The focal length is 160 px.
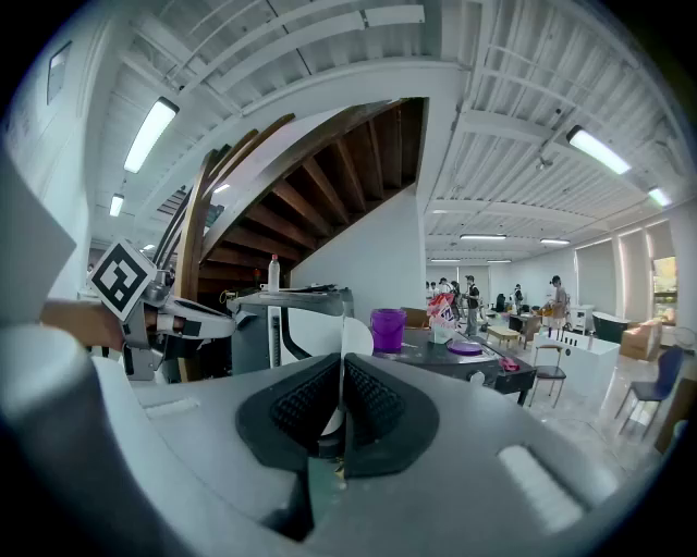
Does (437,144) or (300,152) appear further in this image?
(437,144)

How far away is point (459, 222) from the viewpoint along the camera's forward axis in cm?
305.0

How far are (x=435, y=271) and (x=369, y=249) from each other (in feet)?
10.746

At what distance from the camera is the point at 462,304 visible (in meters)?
3.944

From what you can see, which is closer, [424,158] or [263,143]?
[263,143]

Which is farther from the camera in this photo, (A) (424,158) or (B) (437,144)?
(A) (424,158)

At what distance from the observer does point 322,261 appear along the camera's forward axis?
84.71 inches

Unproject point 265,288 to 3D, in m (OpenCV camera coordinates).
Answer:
(-0.531, 0.100, 1.011)

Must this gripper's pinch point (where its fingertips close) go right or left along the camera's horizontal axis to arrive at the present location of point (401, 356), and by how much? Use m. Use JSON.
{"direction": "right", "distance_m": 0.221}

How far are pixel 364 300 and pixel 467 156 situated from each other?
212.8 cm

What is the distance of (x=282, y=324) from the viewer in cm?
78.2

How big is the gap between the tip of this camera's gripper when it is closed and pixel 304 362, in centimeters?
2.3

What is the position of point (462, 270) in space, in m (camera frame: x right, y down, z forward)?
(3.402, -0.094, 4.245)

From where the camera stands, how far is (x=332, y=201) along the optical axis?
1509 mm

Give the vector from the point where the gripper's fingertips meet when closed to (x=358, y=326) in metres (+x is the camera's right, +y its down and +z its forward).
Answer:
(0.017, -0.008, 0.028)

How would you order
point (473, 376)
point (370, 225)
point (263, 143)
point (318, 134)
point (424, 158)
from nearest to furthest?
point (473, 376), point (318, 134), point (263, 143), point (424, 158), point (370, 225)

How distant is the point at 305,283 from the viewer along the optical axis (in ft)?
7.205

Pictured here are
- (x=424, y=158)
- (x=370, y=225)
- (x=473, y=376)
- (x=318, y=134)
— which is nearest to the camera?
(x=473, y=376)

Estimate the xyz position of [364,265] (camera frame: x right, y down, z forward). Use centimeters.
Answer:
(22.5, -9.6, 205.4)

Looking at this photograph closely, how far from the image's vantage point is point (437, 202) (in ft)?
7.743

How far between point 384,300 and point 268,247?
1.491 m

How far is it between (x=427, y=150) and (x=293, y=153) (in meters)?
1.178

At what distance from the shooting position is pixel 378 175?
59.40 inches

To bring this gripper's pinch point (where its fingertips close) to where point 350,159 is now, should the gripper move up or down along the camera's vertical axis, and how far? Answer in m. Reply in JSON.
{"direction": "up", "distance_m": 1.026}

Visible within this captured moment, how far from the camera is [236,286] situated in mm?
1763

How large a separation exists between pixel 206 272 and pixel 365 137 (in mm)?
1847

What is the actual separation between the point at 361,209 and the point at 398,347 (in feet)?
5.616
